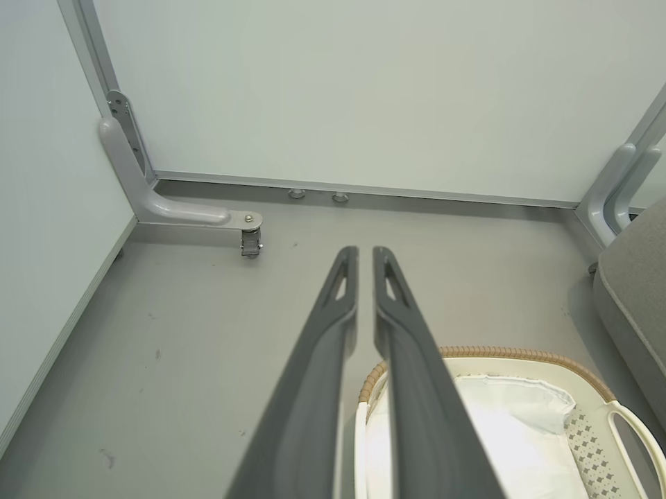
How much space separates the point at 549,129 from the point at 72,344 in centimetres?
88.3

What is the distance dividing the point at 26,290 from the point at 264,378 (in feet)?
0.996

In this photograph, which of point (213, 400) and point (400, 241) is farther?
point (400, 241)

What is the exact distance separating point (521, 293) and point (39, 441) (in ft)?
2.552

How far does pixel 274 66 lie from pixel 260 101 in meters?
0.065

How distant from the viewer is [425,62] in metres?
0.525

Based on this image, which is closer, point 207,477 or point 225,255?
point 207,477

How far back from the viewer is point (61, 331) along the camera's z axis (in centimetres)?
43.7

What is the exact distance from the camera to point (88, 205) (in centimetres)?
46.9

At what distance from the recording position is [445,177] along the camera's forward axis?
68.5 cm

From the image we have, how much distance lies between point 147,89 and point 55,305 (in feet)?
1.194

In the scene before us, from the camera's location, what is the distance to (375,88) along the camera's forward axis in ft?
1.827

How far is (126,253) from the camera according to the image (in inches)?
25.30

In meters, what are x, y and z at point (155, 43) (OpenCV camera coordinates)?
(-0.268, -0.314, 0.511)

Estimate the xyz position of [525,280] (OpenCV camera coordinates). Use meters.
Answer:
(0.391, 0.063, 0.660)

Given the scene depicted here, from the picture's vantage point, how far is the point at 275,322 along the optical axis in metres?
0.566

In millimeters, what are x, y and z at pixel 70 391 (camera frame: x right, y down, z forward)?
(-357, 194, 476)

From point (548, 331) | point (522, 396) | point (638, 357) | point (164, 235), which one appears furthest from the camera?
point (164, 235)

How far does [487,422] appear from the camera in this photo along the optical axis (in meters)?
0.423

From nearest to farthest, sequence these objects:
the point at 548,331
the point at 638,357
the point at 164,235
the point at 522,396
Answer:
the point at 522,396 < the point at 638,357 < the point at 548,331 < the point at 164,235

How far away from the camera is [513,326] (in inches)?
23.05

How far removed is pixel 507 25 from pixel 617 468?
598 millimetres
